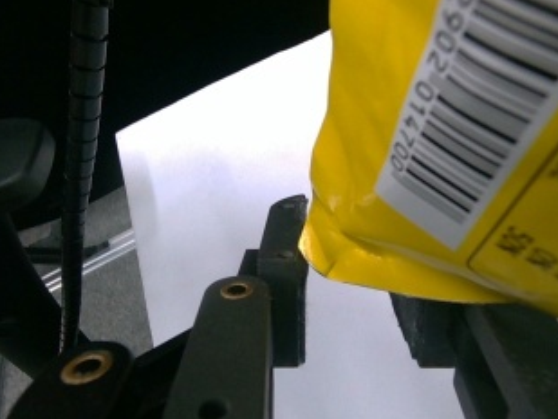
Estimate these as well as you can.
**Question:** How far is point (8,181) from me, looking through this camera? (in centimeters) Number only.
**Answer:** 22.8

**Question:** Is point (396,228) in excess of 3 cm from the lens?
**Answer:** Yes

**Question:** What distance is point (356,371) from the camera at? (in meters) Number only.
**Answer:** 0.186

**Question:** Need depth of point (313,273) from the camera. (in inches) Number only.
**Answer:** 9.0

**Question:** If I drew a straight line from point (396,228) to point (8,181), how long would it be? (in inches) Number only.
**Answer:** 9.2

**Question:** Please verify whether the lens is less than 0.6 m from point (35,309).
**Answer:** Yes

